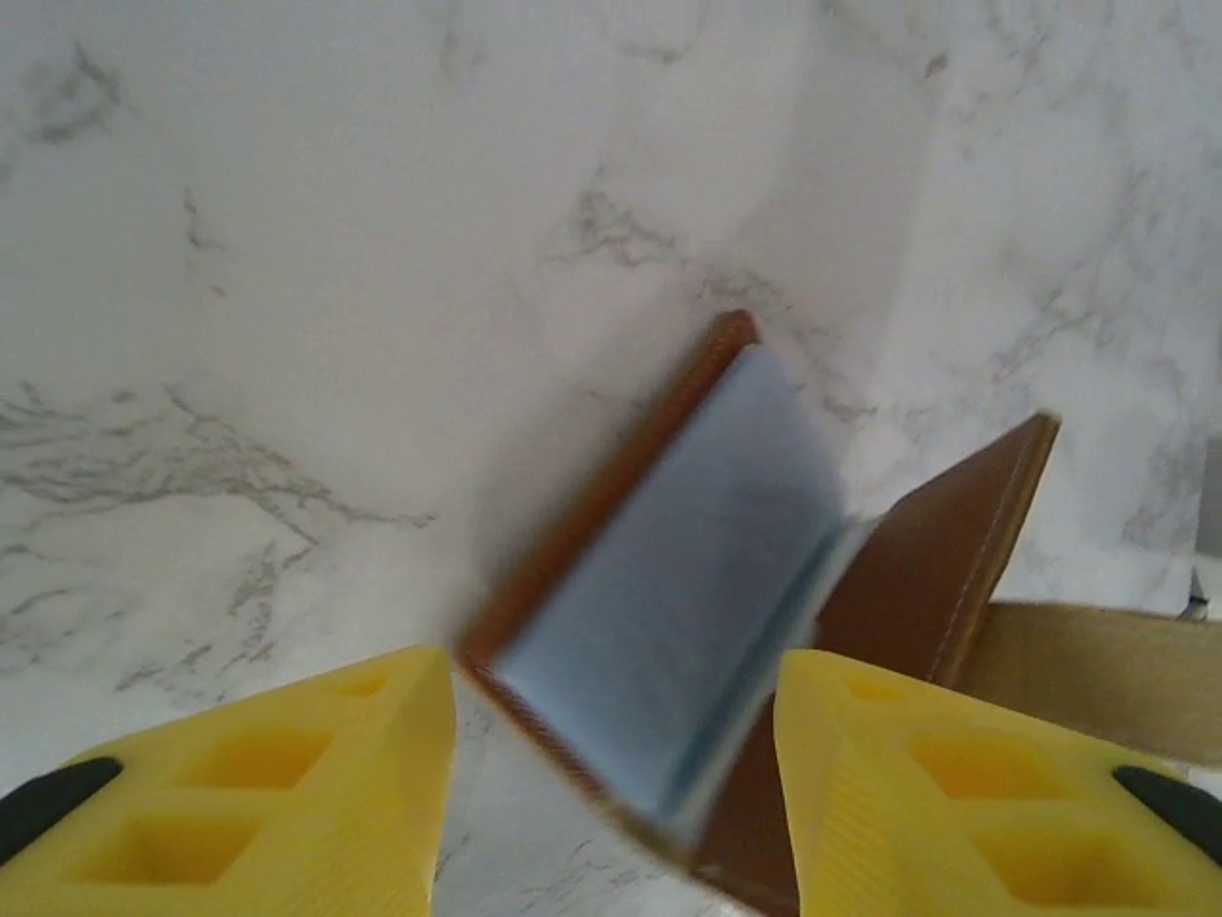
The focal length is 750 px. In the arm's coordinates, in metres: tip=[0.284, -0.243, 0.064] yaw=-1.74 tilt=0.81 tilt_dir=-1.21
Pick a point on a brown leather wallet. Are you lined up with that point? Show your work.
Brown leather wallet: pixel (905, 606)
Spot straight below the gripper: (417, 586)
Offset right in the picture ≈ 0.071 m
Offset up in the picture ≈ -0.004 m
Picture right, in the arm's axes = (cos(yaw), sin(yaw)) = (cos(-1.74), sin(-1.74)) = (-0.168, -0.986)
Picture up, in the arm's axes = (-sin(yaw), cos(yaw)) = (0.986, -0.168)
Move = offset right · picture right + offset up · picture up = 0.071 · (-0.168, -0.986) + (-0.004) · (0.986, -0.168) = (-0.016, -0.069) m
Target = tip + move = (0.284, -0.243) + (-0.016, -0.069) = (0.268, -0.312) m
Distance to move = √((-0.016)² + (-0.069)²) = 0.071 m
Lined up (within 0.02 m)? 0.071 ≥ 0.02, so no
